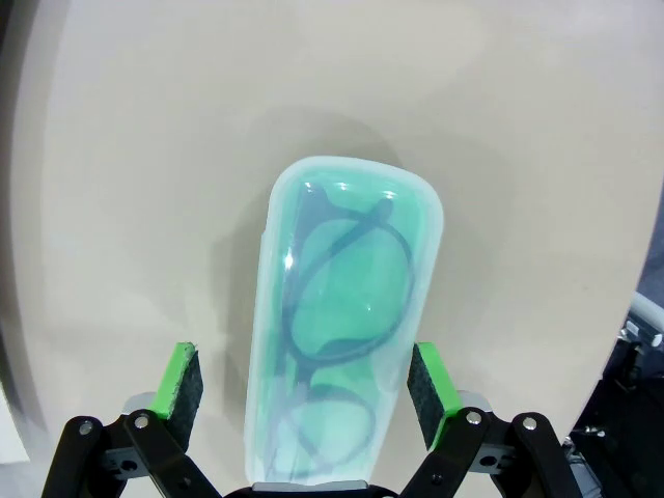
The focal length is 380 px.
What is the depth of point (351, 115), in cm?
13.9
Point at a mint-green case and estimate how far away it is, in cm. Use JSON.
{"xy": [349, 311], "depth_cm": 13.7}
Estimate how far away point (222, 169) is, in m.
0.145
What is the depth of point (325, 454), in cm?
16.0
